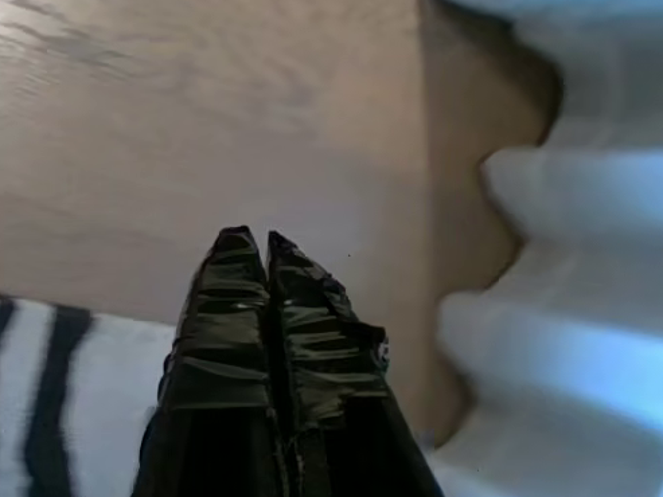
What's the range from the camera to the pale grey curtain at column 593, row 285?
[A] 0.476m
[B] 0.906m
B
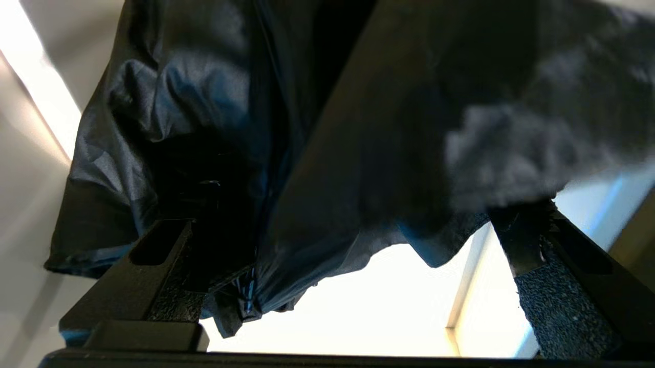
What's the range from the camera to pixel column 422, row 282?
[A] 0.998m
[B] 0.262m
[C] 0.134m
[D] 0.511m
B
